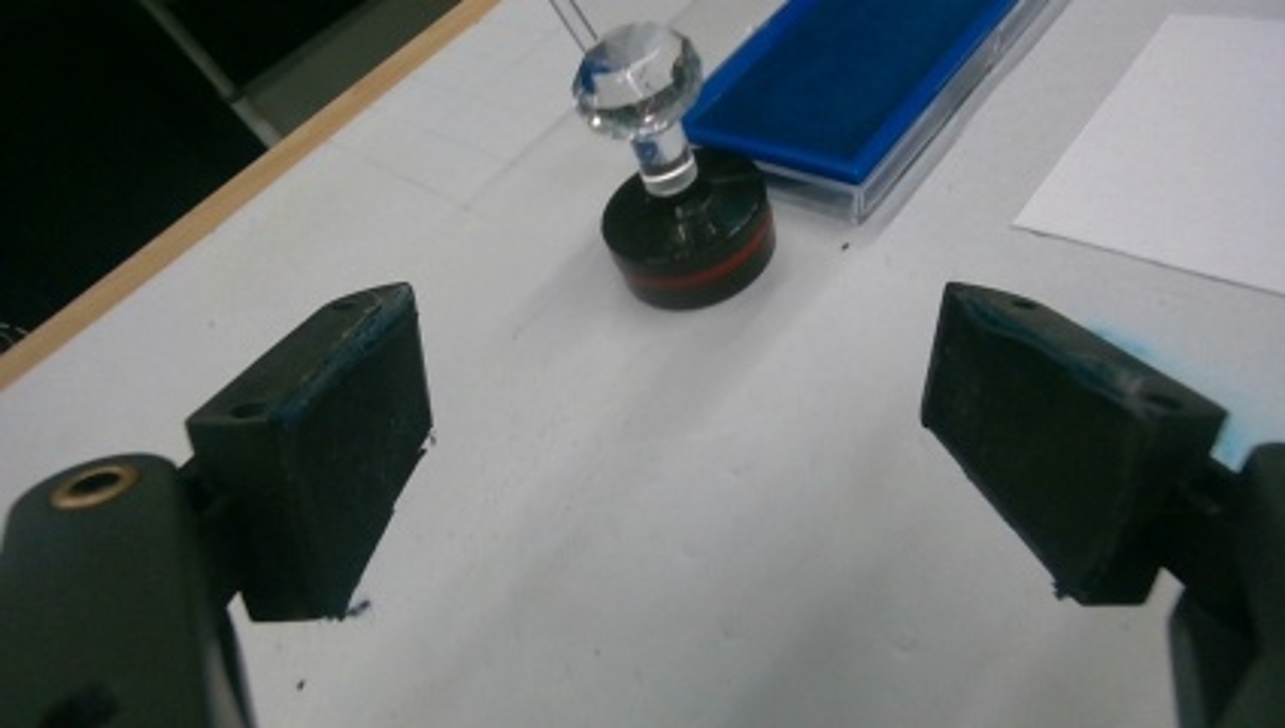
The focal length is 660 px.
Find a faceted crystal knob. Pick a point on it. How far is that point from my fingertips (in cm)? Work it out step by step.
Where the fingertips would meet: at (672, 336), depth: about 10.8 cm
Faceted crystal knob: at (634, 86), depth: about 16.3 cm
Ahead = object depth - fingertip depth = 16.3 - 10.8 = 5.5 cm
Right of the fingertips: about -0.7 cm
Down from the fingertips: about -6.5 cm
Straight-line distance = sqrt(ahead^2 + right^2 + down^2) = sqrt(5.5^2 + (-0.7)^2 + (-6.5)^2) = 8.5 cm
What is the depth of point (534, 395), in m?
0.206
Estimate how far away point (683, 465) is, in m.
0.175
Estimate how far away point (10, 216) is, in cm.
126.5
